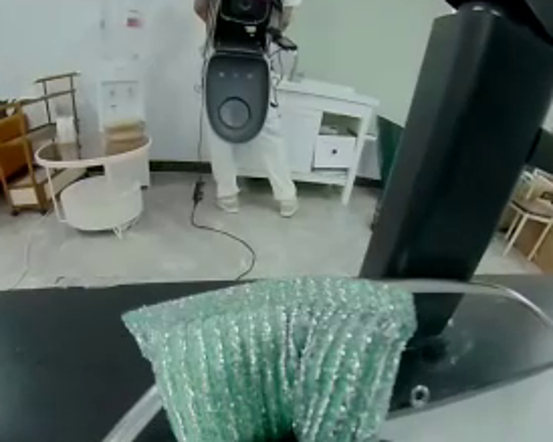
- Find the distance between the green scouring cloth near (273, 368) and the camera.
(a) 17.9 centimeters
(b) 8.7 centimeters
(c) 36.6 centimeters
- b
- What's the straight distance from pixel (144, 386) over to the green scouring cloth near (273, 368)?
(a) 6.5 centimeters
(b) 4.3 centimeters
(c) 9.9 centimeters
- a
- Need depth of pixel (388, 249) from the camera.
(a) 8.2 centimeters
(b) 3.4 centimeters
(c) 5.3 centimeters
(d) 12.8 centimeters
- d
